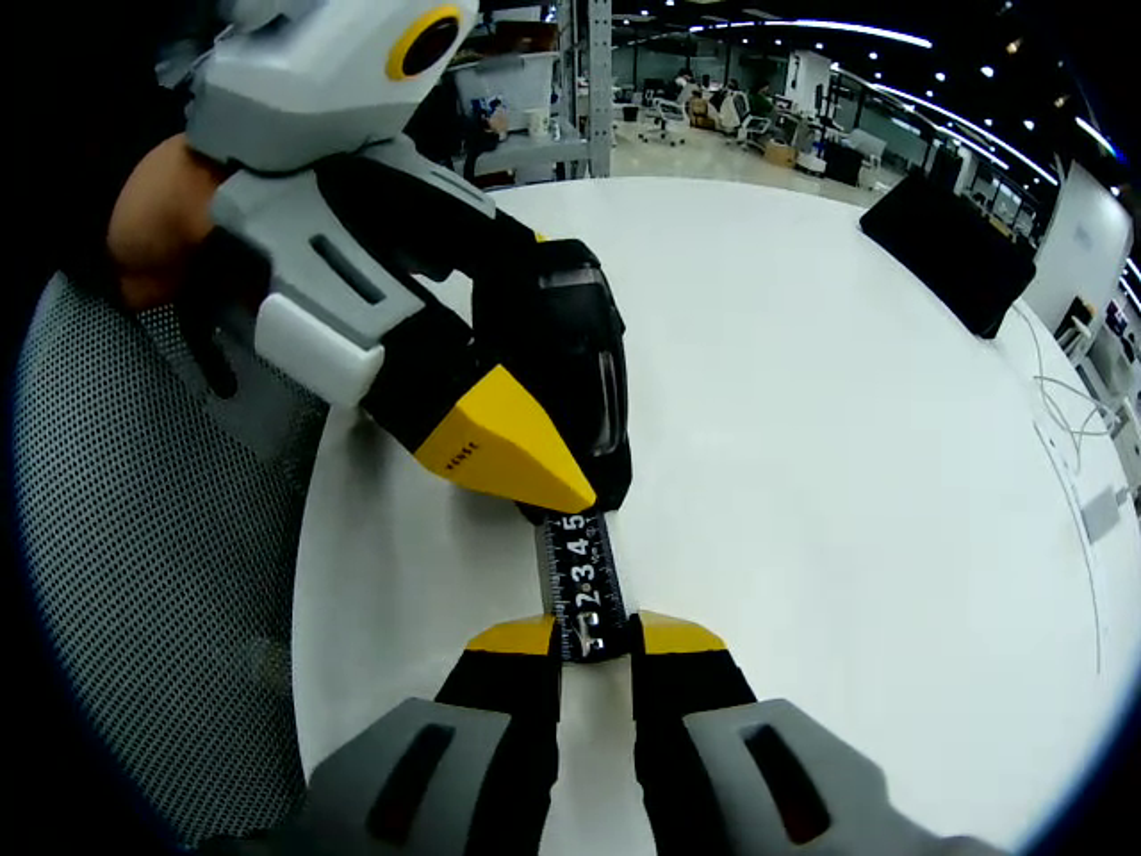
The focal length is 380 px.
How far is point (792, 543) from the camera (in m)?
0.136
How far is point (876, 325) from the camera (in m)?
0.220
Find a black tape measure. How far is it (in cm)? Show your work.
Pixel: (576, 551)
Edge pixels: (549, 593), (617, 578)
Apparent span = √((617 - 549)² + (593 - 578)²) = 70 px
True span ≈ 2.3 cm
Depth = focal length × true span / apparent span = 380 × 2.3 / 70 = 12.5 cm
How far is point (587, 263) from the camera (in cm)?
10.6
